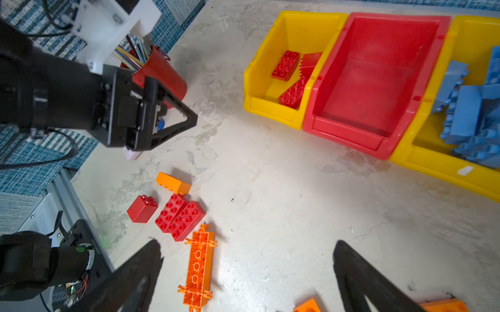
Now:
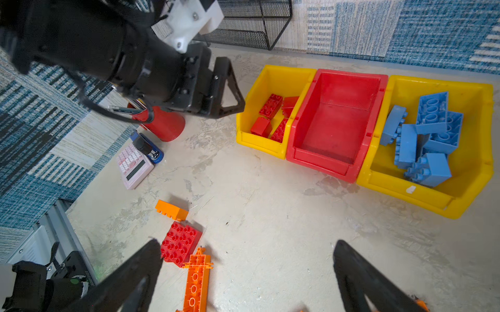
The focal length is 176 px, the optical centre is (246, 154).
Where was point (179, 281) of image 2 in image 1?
[181, 256]
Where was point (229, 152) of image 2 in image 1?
[235, 121]
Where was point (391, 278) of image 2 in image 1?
[422, 271]
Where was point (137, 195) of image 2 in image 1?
[138, 166]
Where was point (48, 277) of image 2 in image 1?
[54, 245]
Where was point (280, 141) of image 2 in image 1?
[297, 108]
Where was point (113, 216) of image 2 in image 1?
[115, 187]
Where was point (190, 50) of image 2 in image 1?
moved
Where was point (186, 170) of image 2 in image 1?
[188, 141]
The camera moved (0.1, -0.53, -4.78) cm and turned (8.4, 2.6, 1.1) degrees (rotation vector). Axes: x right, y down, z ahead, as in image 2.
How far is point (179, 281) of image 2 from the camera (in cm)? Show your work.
Match in image 1: (181, 256)
Lens distortion: small, but non-square pixels can throw off triangulation
Estimated depth ≈ 33.1 cm
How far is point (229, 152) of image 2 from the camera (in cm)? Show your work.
Match in image 1: (235, 121)
Lens distortion: small
Without the rotation = (235, 121) rotated by (-8.4, -2.6, -1.1) degrees = (227, 147)
Disparity in y = 147 − 152 = -5 px, too small to triangulate
Estimated depth ≈ 43.4 cm
